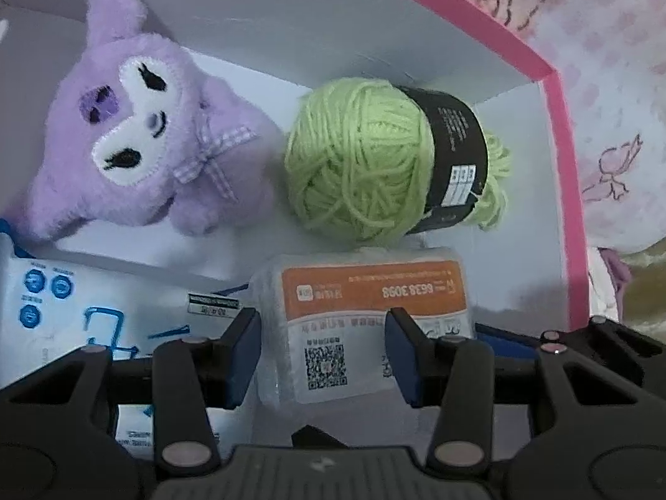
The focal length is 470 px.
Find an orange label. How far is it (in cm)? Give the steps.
Position in the image: (427, 289)
Endpoints: (373, 264), (375, 309)
Apparent size = sqrt((375 - 373)^2 + (309 - 264)^2) = 45 px
Physical size: about 1.7 cm
Depth = focal length * physical size / apparent size = 470 * 1.7 / 45 = 17.8 cm
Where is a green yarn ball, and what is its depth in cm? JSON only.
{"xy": [358, 159], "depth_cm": 18.4}
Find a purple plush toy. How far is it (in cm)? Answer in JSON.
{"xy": [144, 131], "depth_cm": 16.0}
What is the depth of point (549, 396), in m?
0.071
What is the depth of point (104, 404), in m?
0.074
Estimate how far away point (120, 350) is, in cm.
15.1
